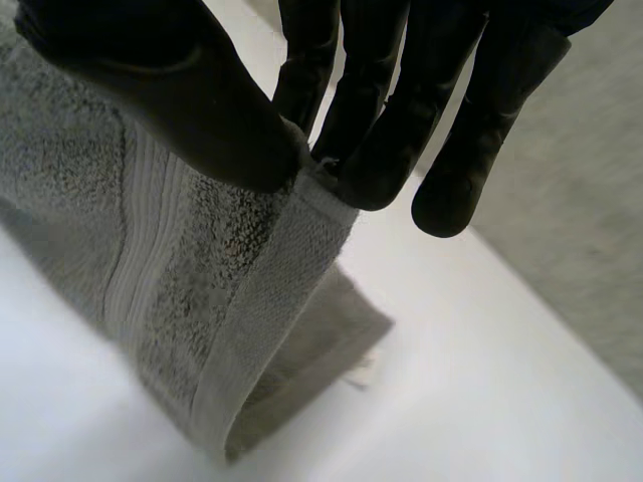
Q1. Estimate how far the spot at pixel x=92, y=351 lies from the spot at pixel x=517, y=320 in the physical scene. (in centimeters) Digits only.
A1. 52.1

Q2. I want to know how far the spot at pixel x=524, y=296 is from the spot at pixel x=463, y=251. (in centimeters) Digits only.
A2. 12.2

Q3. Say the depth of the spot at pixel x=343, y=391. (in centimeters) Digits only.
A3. 30.8

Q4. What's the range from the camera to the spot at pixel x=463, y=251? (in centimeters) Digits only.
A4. 61.3

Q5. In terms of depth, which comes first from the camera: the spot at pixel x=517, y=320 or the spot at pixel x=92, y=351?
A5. spot at pixel x=92, y=351

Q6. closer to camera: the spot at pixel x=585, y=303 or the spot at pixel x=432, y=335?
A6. spot at pixel x=432, y=335

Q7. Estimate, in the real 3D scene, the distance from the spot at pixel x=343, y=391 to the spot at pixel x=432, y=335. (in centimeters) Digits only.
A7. 15.0

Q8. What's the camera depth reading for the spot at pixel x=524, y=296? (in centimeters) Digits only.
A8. 61.8

